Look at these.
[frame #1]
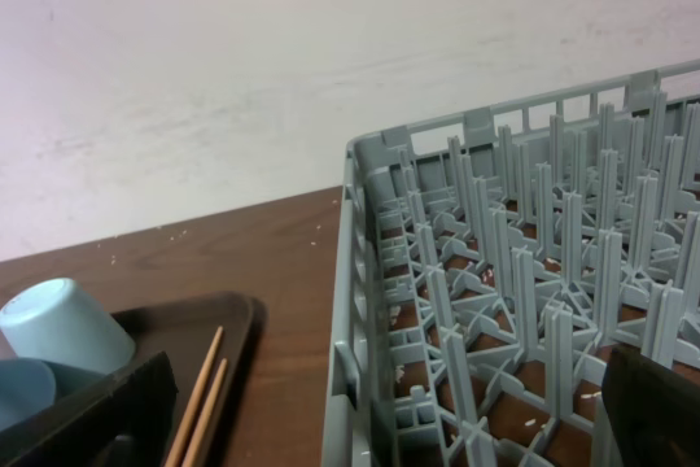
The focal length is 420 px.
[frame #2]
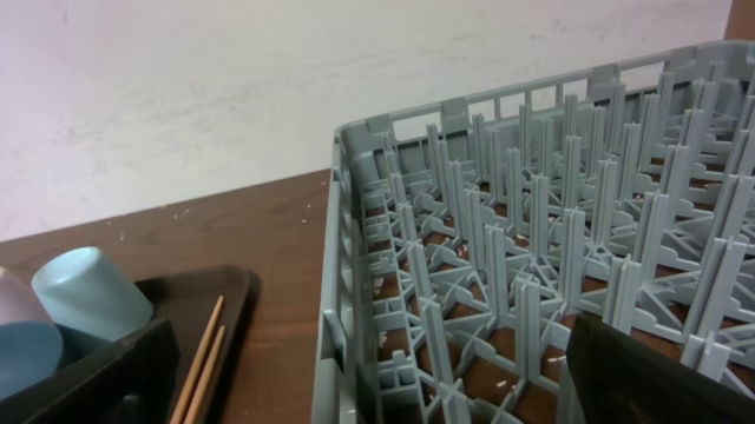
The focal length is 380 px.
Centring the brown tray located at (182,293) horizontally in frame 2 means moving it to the right.
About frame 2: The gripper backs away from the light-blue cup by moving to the right.
